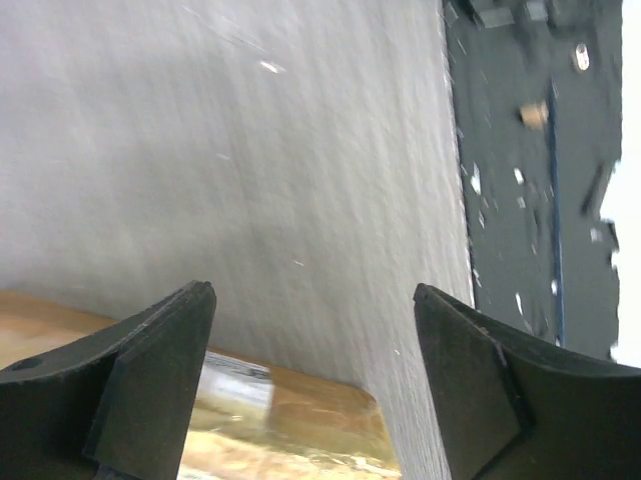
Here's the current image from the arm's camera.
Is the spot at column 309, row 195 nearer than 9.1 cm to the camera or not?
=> No.
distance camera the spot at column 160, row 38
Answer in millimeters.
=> 195 mm.
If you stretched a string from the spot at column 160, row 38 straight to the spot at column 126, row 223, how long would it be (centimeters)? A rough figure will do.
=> 10 cm.
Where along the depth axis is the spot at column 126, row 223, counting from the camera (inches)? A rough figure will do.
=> 9 in.
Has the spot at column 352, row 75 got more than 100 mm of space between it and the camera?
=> Yes.
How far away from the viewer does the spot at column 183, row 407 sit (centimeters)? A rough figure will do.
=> 12 cm.
